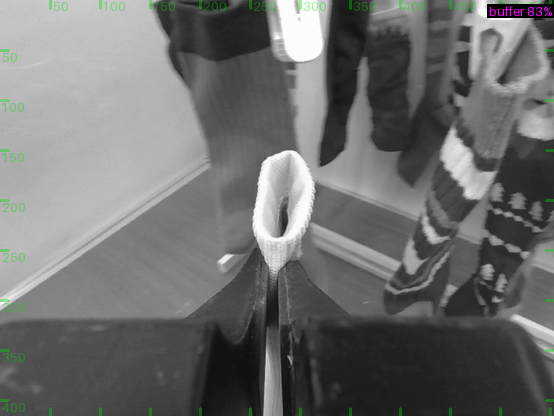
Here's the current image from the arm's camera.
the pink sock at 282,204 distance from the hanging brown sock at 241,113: 0.125 m
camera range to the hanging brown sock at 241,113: 0.253 m
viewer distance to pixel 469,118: 0.175 m
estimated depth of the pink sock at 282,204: 0.147 m
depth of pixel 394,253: 0.624 m
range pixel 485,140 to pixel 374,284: 0.443 m
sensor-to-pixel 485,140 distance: 0.165 m
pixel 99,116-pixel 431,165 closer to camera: Pixel 431,165
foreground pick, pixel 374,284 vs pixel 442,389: Pixel 442,389
